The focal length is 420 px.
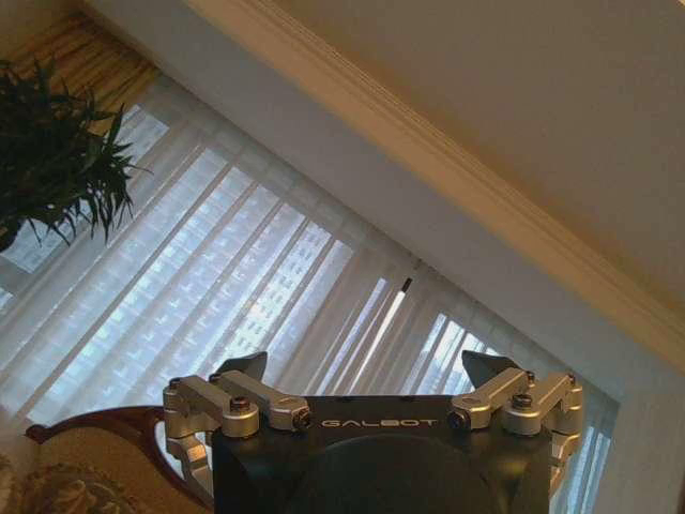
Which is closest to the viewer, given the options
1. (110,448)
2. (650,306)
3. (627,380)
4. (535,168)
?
(110,448)

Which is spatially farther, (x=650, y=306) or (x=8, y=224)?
(x=650, y=306)

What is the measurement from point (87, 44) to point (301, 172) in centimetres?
130.4

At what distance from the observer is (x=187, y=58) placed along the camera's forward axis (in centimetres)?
199.3

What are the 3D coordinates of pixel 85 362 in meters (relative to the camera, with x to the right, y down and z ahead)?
(-1.258, 0.492, 2.028)

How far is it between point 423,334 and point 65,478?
6.337 ft

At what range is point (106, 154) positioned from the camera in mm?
1635

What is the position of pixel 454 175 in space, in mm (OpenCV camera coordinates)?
(486, -379, 1837)

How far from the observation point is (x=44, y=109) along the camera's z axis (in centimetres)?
145.9

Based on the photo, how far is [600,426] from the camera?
2.800 metres

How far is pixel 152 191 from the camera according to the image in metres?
2.308

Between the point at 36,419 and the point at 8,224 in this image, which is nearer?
the point at 8,224

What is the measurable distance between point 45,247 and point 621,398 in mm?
3262

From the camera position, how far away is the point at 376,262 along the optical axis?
2.625 m

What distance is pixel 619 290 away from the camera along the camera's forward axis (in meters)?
1.951

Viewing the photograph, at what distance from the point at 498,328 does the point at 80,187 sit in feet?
8.071

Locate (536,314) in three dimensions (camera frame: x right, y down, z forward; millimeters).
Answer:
(1040, 284, 2246)

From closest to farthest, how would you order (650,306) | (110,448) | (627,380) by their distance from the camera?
(110,448) < (650,306) < (627,380)

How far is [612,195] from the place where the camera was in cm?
164.4

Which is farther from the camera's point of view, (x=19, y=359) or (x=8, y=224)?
(x=19, y=359)

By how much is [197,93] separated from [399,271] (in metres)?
1.550

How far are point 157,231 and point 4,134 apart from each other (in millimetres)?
931

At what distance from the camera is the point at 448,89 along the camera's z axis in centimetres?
164.6
